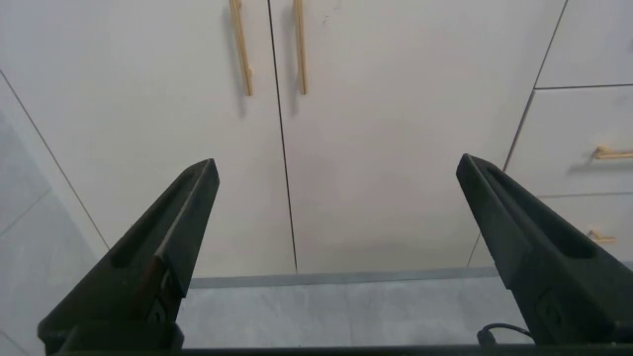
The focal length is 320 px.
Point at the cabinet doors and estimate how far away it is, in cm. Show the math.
Pixel: (287, 129)
Opposite edges: (284, 136), (513, 136)
Apparent span = 513 - 284 = 229 px
Actual span ~ 39.9 cm
Depth = focal length * actual span / apparent span = 320 * 39.9 / 229 = 55.8 cm
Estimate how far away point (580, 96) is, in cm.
51.5
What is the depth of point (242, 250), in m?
0.711
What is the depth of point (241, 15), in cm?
43.6
